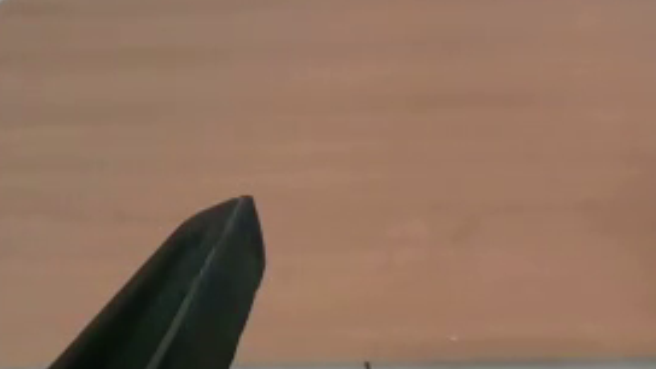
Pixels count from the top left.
What is the direct line distance between the surface at (350, 92) and the surface at (355, 157)? Measure in cm. Roughly is fine.
Answer: 10 cm
How far away from the viewer does the surface at (189, 133) sit? Measure in cm. Roughly is fine.
Answer: 64 cm
How far does the surface at (350, 92) lie from the point of view of this shot? Measure in cm. Roughly is fine.
Answer: 65 cm
In terms of distance from the camera, does the surface at (37, 343) exceed the surface at (630, 319)? Return a boolean.
Answer: true
